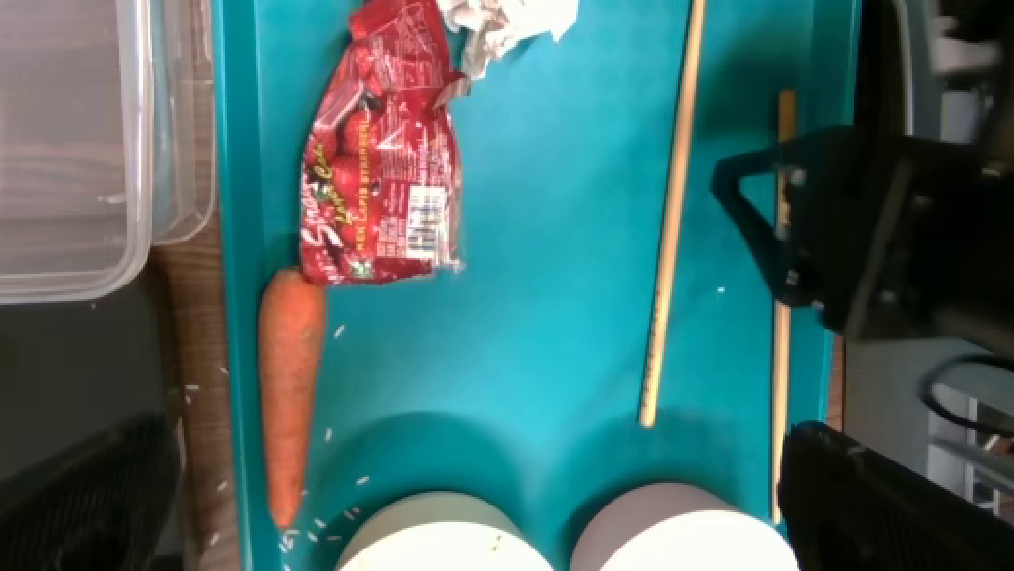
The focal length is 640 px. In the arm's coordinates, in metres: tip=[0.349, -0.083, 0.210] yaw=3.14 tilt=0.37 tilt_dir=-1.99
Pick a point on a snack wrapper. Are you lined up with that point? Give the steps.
Snack wrapper: at (381, 169)
Going straight down, the gripper lands at: (411, 244)
Gap right in the image ≈ -0.013 m
Gap up in the image ≈ 0.033 m
Image right, in the arm's axes = (cos(yaw), sin(yaw)) = (cos(3.14), sin(3.14)) = (-1.000, 0.002)
Image up, in the arm's axes = (-sin(yaw), cos(yaw)) = (-0.002, -1.000)
Move = gap right × image right + gap up × image up = -0.013 × (-1.000, 0.002) + 0.033 × (-0.002, -1.000) = (0.013, -0.033) m
Goal = tip + move = (0.349, -0.083) + (0.013, -0.033) = (0.362, -0.116) m
Length of the move = √(0.013² + (-0.033)²) = 0.035 m
Lined up (within 0.02 m)? 0.035 ≥ 0.02, so no
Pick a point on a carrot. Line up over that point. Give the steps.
Carrot: at (294, 300)
Going straight down, the gripper lands at: (411, 244)
Gap right in the image ≈ -0.052 m
Gap up in the image ≈ -0.024 m
Image right, in the arm's axes = (cos(yaw), sin(yaw)) = (cos(3.14), sin(3.14)) = (-1.000, 0.002)
Image up, in the arm's axes = (-sin(yaw), cos(yaw)) = (-0.002, -1.000)
Move = gap right × image right + gap up × image up = -0.052 × (-1.000, 0.002) + (-0.024) × (-0.002, -1.000) = (0.052, 0.024) m
Goal = tip + move = (0.349, -0.083) + (0.052, 0.024) = (0.401, -0.059) m
Length of the move = √(0.052² + 0.024²) = 0.057 m
Lined up before moving (within 0.02 m)? 0.057 ≥ 0.02, so no
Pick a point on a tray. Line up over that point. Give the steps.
Tray: at (485, 358)
Going straight down, the gripper lands at: (411, 244)
Gap right in the image ≈ 0.038 m
Gap up in the image ≈ -0.063 m
Image right, in the arm's axes = (cos(yaw), sin(yaw)) = (cos(3.14), sin(3.14)) = (-1.000, 0.002)
Image up, in the arm's axes = (-sin(yaw), cos(yaw)) = (-0.002, -1.000)
Move = gap right × image right + gap up × image up = 0.038 × (-1.000, 0.002) + (-0.063) × (-0.002, -1.000) = (-0.038, 0.063) m
Goal = tip + move = (0.349, -0.083) + (-0.038, 0.063) = (0.311, -0.020) m
Length of the move = √((-0.038)² + 0.063²) = 0.074 m
Lined up before moving (within 0.02 m)? 0.074 ≥ 0.02, so no
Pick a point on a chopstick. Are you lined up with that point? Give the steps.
Chopstick: at (663, 296)
Going straight down, the gripper lands at: (411, 244)
Gap right in the image ≈ 0.130 m
Gap up in the image ≈ -0.033 m
Image right, in the arm's axes = (cos(yaw), sin(yaw)) = (cos(3.14), sin(3.14)) = (-1.000, 0.002)
Image up, in the arm's axes = (-sin(yaw), cos(yaw)) = (-0.002, -1.000)
Move = gap right × image right + gap up × image up = 0.130 × (-1.000, 0.002) + (-0.033) × (-0.002, -1.000) = (-0.130, 0.033) m
Goal = tip + move = (0.349, -0.083) + (-0.130, 0.033) = (0.219, -0.050) m
Length of the move = √((-0.130)² + 0.033²) = 0.134 m
Lined up (within 0.02 m)? 0.134 ≥ 0.02, so no
